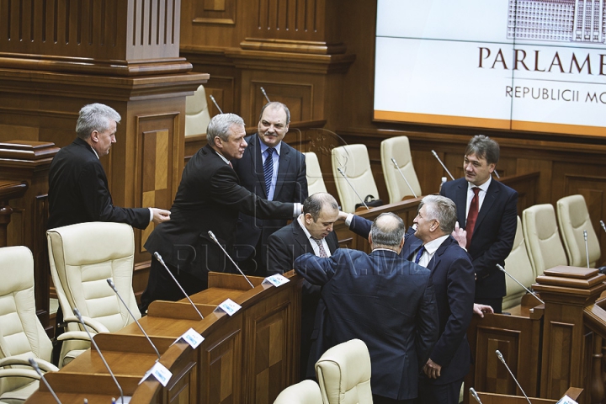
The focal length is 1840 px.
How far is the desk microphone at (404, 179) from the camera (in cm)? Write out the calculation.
Opposite edges: (391, 157), (416, 197)
Actual size across the line of sight ≈ 35.8 cm
Size in the image = √((416 − 391)² + (197 − 157)²) = 47 px
Depth = focal length × actual size / size in the image = 1840 × 35.8 / 47 = 1401.5 cm
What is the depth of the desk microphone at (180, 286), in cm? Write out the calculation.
Opposite edges: (154, 252), (202, 319)
Actual size across the line of sight ≈ 30.6 cm
Size in the image = √((202 − 154)² + (319 − 252)²) = 82 px
Depth = focal length × actual size / size in the image = 1840 × 30.6 / 82 = 686.6 cm
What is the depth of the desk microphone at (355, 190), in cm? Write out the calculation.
Opposite edges: (338, 166), (368, 209)
Actual size across the line of sight ≈ 36.5 cm
Size in the image = √((368 − 338)² + (209 − 166)²) = 52 px
Depth = focal length × actual size / size in the image = 1840 × 36.5 / 52 = 1291.5 cm
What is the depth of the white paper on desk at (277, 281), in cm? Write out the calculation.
Opposite edges: (262, 284), (285, 276)
Actual size across the line of sight ≈ 9.8 cm
Size in the image = √((285 − 262)² + (284 − 276)²) = 24 px
Depth = focal length × actual size / size in the image = 1840 × 9.8 / 24 = 751.3 cm
